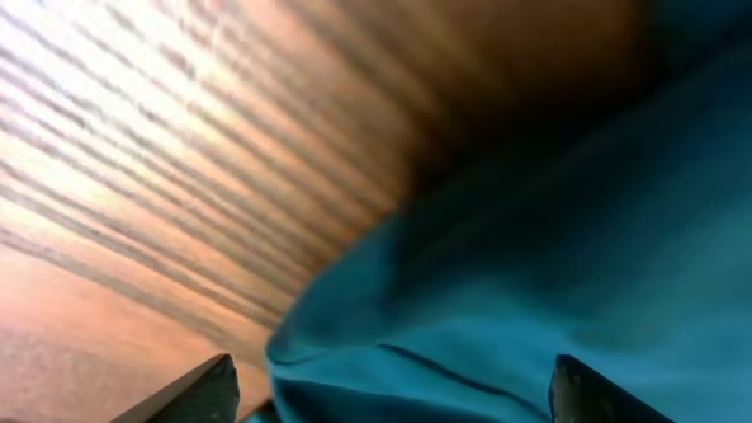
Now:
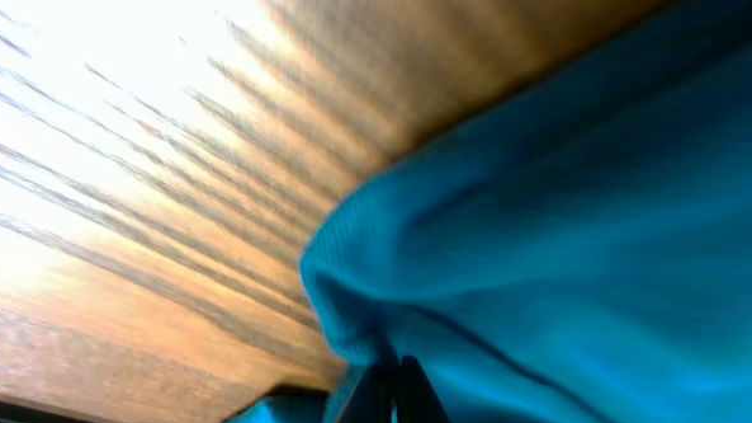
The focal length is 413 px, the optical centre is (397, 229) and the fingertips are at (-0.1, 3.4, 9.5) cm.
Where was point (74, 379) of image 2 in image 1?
[78, 401]
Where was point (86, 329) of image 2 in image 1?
[97, 350]
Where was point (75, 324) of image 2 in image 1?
[87, 346]
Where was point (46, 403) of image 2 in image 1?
out of view
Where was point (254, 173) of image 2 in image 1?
[255, 213]
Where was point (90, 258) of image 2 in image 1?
[110, 284]
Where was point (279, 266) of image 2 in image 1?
[272, 288]
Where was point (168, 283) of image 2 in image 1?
[176, 306]
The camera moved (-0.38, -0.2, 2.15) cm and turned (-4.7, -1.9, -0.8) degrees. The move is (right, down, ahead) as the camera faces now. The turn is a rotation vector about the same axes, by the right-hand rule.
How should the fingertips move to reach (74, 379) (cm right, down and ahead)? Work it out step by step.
In image 1: (78, 401)
Lens distortion: small
With the camera's turn undone = (78, 401) rotated by (4.7, 1.9, 0.8) degrees = (106, 355)
Parallax in x = 106 − 74 = 32 px
Pixels from centre = 106 − 397 = -291 px
Depth = (focal length × move right − pixels from centre × move ahead) ÷ parallax = (413 × (-0.38) − (-291) × 2.15) ÷ 32 = (-156.94 − (-625.65)) ÷ 32 = 468.71 ÷ 32 = 14.6 cm
Right of the camera ≈ -11.6 cm
Down from the camera ≈ 5.4 cm
Offset = (right, down, depth) − fingertips = (-11.6, 5.4, 14.6) − (-0.1, 3.4, 9.5) = (-11.5, 2.0, 5.1) cm
If I closed now, would that point be between the fingertips? no
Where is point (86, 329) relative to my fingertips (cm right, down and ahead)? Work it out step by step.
In image 1: (97, 350)
Lens distortion: small
With the camera's turn undone = (97, 350) rotated by (4.7, 1.9, 0.8) degrees = (122, 308)
Parallax in x = 122 − 86 = 36 px
Pixels from centre = 122 − 397 = -275 px
Depth = (focal length × move right − pixels from centre × move ahead) ÷ parallax = (413 × (-0.38) − (-275) × 2.15) ÷ 36 = (-156.94 − (-591.25)) ÷ 36 = 434.31 ÷ 36 = 12.1 cm
Right of the camera = (x − centre x) × depth ÷ focal length = (86 − 397) × 12.1 ÷ 413 = -9.1 cm
Down from the camera = (y − centre y) × depth ÷ focal length = (329 − 229) × 12.1 ÷ 413 = 2.9 cm
Offset = (right, down, depth) − fingertips = (-9.1, 2.9, 12.1) − (-0.1, 3.4, 9.5) = (-9.0, -0.5, 2.6) cm
If I closed now, would that point be between the fingertips? no
